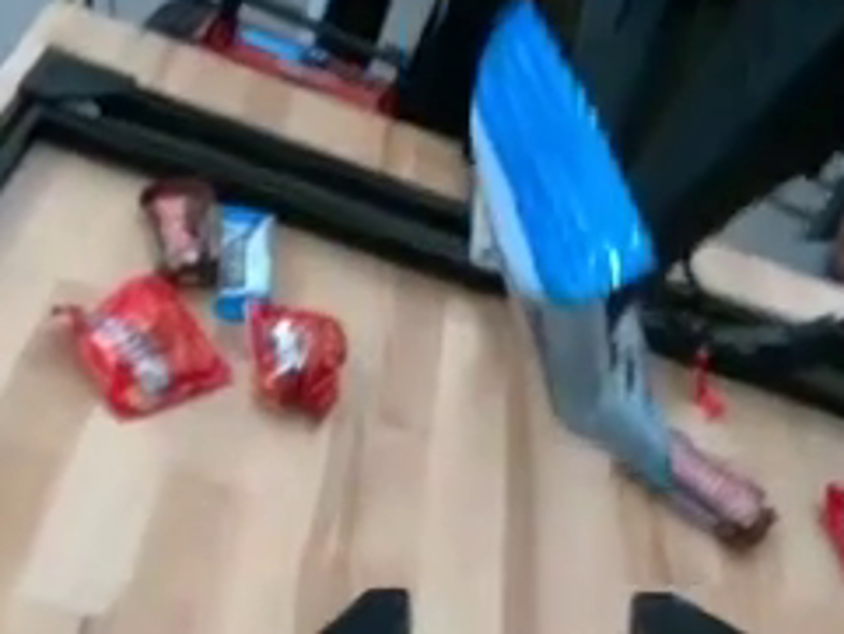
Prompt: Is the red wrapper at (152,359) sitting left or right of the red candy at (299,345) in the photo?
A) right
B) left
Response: B

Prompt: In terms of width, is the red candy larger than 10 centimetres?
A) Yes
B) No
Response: B

